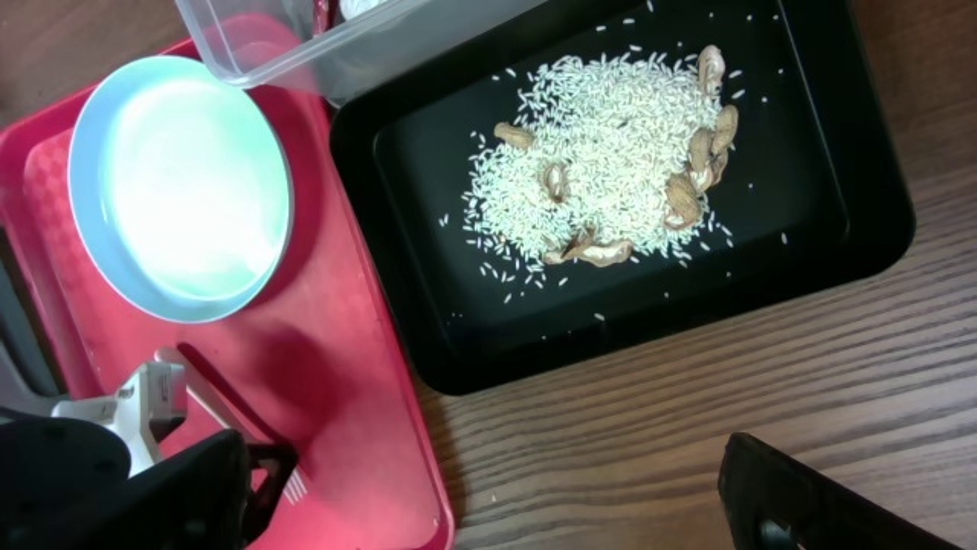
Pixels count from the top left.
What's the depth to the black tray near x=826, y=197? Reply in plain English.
Seen from the camera, the black tray lies at a depth of 26.9 cm.
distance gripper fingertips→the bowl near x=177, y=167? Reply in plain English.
The straight-line distance between the gripper tips and the bowl is 36.3 cm.
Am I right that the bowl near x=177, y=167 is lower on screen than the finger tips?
No.
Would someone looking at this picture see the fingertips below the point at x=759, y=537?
No.
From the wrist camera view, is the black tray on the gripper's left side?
no
